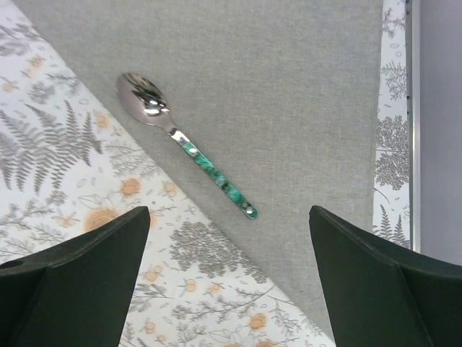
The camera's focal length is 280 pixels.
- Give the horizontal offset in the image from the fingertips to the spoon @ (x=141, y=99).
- Something like 9.8 centimetres to the left.
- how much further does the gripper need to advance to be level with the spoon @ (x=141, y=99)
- I'd say 18.4 centimetres.
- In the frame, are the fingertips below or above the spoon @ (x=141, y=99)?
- The fingertips appear below the spoon @ (x=141, y=99) in the frame.
